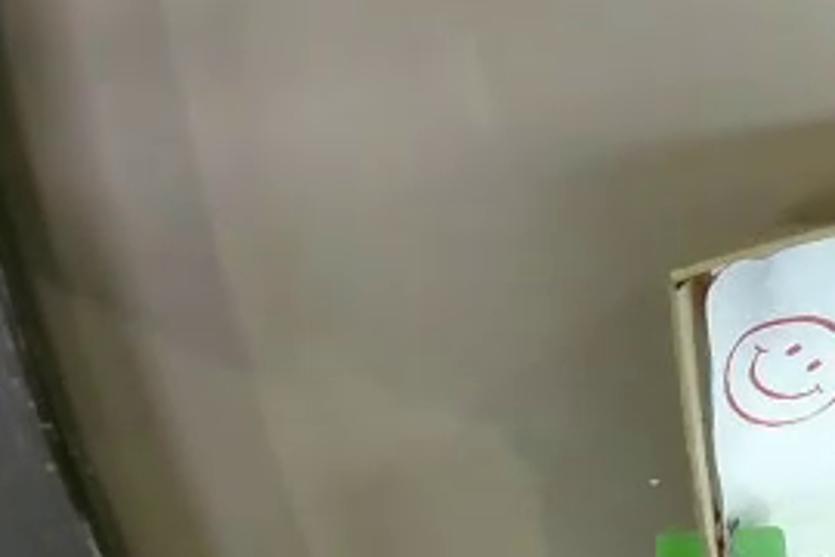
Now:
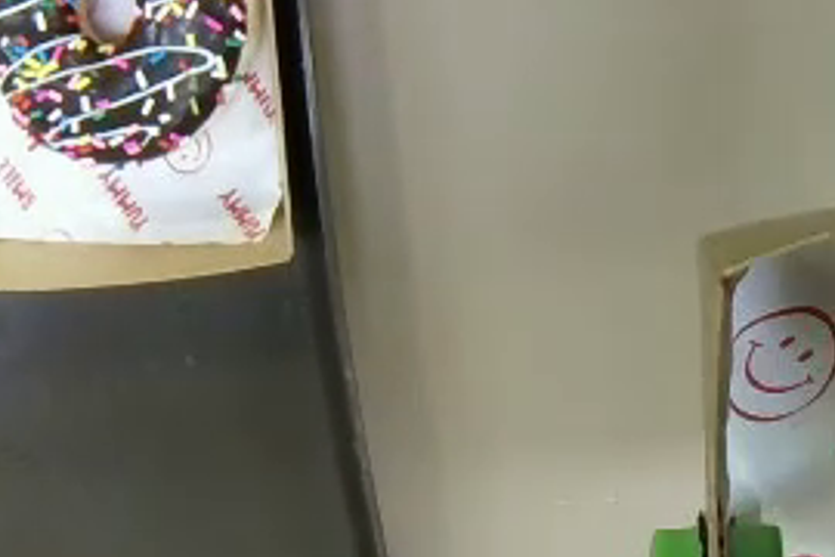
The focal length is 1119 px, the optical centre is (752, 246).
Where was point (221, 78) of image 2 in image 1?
out of view
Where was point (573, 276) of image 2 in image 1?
out of view
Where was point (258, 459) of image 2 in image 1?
out of view
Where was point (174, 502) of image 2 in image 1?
out of view
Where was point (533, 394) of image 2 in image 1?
[459, 236]
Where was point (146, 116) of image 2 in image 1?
out of view
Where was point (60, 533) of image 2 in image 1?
out of view
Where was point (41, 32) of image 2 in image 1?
out of view
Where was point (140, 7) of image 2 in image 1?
out of view
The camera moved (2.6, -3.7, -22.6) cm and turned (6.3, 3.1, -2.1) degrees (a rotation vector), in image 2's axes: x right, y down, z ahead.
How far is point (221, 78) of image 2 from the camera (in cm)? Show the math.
In image 1: out of view, so can't triangulate
Depth by eye ≈ 29.8 cm
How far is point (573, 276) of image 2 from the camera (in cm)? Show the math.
In image 1: out of view, so can't triangulate
Depth by eye ≈ 36.6 cm
